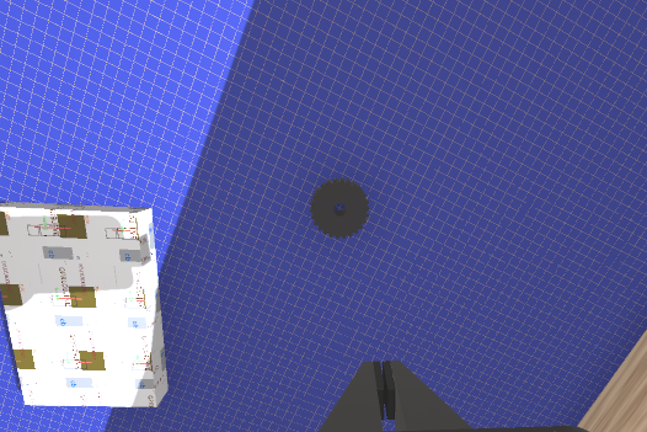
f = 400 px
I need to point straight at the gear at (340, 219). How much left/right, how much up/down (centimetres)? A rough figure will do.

2 left, then 2 up

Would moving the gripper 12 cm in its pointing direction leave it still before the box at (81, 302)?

yes

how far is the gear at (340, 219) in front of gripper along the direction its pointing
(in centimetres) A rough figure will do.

17

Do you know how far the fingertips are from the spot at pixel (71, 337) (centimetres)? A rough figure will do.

28

